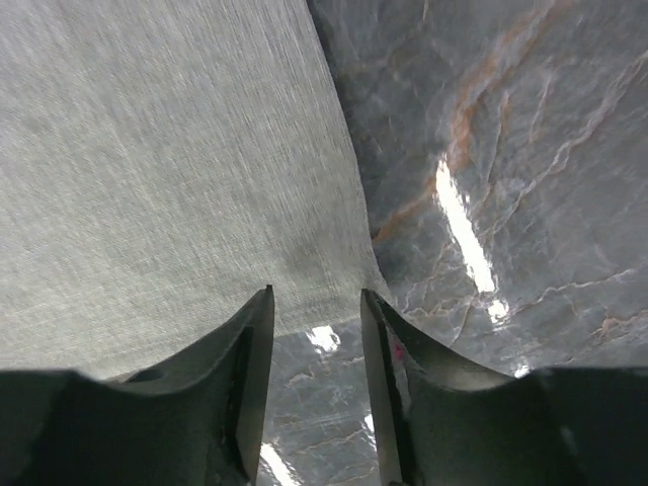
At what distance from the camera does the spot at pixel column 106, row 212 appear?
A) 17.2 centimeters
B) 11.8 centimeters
A

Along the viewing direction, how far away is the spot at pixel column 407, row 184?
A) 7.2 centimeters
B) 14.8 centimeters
B

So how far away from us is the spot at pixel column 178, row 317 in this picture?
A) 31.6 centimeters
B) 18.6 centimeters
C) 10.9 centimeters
B

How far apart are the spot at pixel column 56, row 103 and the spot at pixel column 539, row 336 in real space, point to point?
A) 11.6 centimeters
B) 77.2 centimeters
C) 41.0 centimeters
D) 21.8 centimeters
D

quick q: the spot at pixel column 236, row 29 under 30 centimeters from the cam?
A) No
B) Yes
B

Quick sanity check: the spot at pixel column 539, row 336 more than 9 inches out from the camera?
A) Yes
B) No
B

